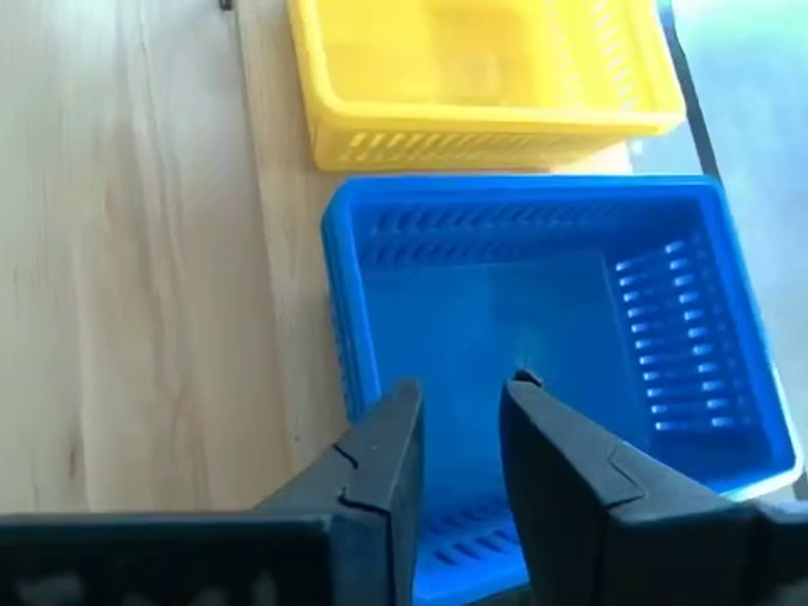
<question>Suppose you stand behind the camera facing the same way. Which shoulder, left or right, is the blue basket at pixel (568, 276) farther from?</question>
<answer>left</answer>
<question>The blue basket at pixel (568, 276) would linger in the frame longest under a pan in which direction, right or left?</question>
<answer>right</answer>
